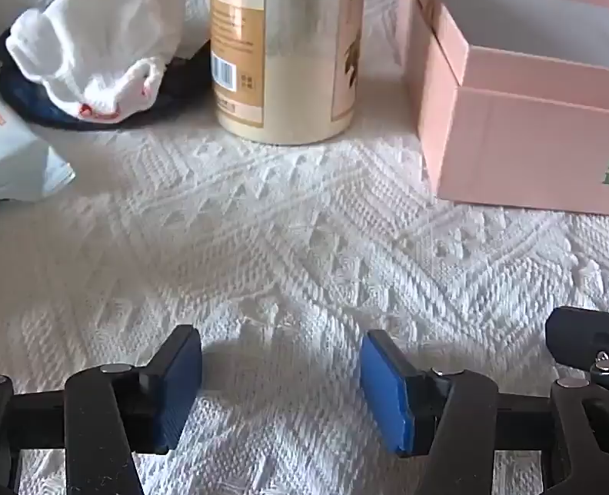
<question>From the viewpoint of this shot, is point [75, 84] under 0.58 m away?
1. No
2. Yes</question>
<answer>2</answer>
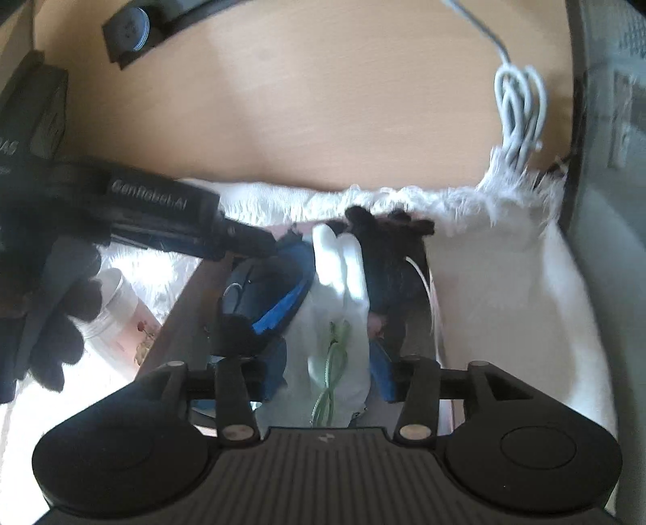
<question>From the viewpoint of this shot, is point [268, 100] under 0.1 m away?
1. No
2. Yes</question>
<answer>1</answer>
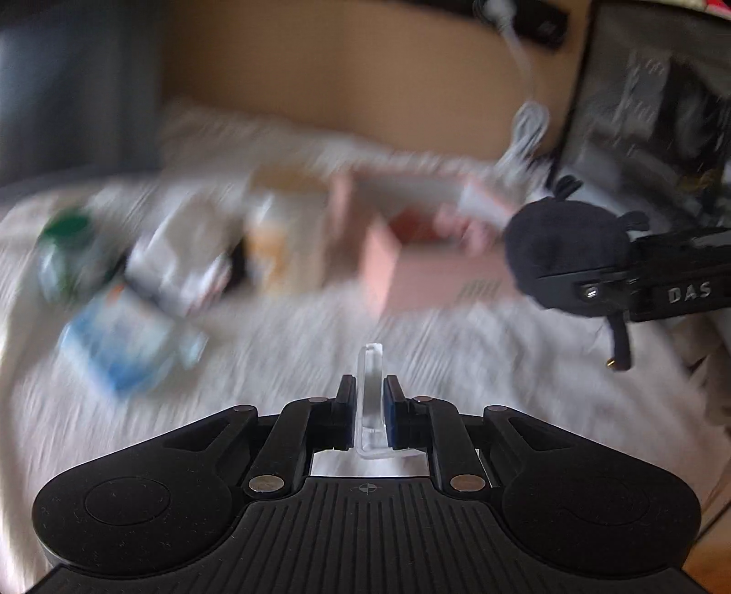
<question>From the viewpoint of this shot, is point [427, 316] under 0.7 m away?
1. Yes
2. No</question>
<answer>1</answer>
